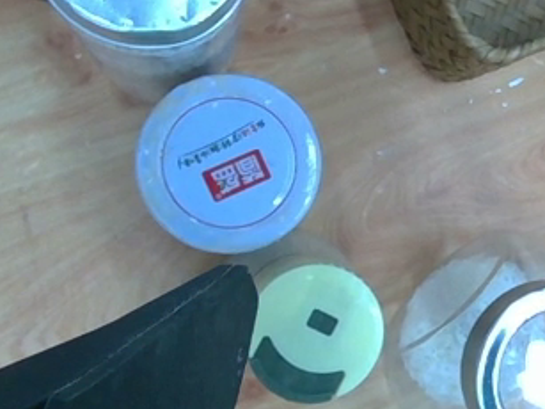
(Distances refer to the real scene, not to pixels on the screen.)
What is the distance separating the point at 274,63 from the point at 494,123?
11.3 cm

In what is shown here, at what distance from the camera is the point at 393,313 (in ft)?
1.227

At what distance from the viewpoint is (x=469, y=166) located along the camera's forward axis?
377 mm

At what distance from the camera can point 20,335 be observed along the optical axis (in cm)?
36.0

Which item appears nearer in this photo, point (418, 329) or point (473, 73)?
point (418, 329)

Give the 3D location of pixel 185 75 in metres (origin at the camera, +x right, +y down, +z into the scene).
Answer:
(-0.028, -0.045, 0.282)

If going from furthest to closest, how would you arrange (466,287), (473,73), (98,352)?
(473,73), (466,287), (98,352)

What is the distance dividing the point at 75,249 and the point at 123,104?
0.217 feet

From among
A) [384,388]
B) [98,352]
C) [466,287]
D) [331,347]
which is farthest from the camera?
[384,388]

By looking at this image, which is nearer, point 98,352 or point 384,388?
point 98,352

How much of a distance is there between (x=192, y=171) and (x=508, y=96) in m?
0.186

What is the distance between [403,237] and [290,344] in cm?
12.9

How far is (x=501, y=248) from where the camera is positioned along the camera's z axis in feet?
1.133

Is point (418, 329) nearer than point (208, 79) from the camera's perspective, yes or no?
No

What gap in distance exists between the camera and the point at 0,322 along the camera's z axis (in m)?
0.360

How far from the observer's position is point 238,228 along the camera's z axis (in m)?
0.271

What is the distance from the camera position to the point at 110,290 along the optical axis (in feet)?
1.190

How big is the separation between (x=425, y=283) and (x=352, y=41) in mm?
121

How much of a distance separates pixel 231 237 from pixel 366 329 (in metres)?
0.055

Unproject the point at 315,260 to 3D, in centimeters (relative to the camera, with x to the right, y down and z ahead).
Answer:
(1.6, 1.9, 27.1)

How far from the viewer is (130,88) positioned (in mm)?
316

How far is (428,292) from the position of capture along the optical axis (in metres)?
0.342

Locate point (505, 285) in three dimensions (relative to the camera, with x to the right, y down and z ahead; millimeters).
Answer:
(91, 32, 293)
